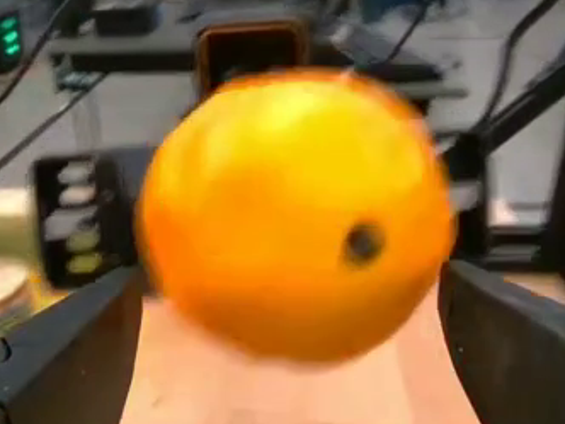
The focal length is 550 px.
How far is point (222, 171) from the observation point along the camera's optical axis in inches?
3.73

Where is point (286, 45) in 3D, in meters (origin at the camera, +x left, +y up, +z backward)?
(-0.001, 0.069, -0.226)

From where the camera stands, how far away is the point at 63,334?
7.4cm

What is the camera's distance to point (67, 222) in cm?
20.3

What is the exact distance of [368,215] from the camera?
0.096m

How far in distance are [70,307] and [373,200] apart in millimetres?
53

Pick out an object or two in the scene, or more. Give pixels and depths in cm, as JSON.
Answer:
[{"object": "orange", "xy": [291, 215], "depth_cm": 9.4}]

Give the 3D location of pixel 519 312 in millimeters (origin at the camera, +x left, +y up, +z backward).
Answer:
(-34, -14, -83)

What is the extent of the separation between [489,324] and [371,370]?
0.410 metres

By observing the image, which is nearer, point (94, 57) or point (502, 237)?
point (502, 237)

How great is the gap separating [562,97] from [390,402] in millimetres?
321

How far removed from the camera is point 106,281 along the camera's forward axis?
0.097 m

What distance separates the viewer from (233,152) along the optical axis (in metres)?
0.095

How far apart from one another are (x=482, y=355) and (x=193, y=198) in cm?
5.4

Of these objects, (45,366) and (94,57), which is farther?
(94,57)

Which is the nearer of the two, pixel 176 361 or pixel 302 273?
pixel 302 273

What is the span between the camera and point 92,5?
1.019 metres

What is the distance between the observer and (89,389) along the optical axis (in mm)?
79
